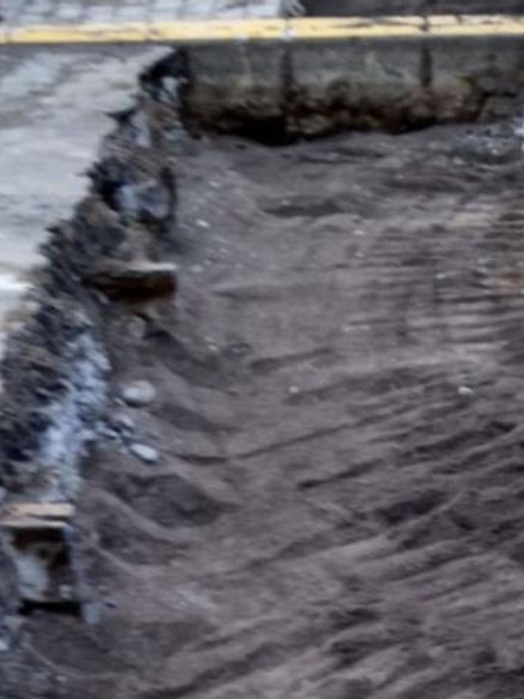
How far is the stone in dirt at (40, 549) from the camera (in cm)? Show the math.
Edge pixels: (39, 502), (39, 606)
Physical span ≈ 28.7 cm
Span in the image = 606 - 502 = 104 px
Focal length ≈ 1710 px
Distance from the camera = focal length × physical span / span in the image = 1710 × 28.7 / 104 = 471.9 cm
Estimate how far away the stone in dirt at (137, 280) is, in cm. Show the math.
Edge pixels: (87, 280), (178, 281)
Physical span ≈ 35.0 cm
Span in the image = √((178 - 87)² + (281 - 280)²) = 91 px
Distance from the camera = focal length × physical span / span in the image = 1710 × 35.0 / 91 = 657.7 cm
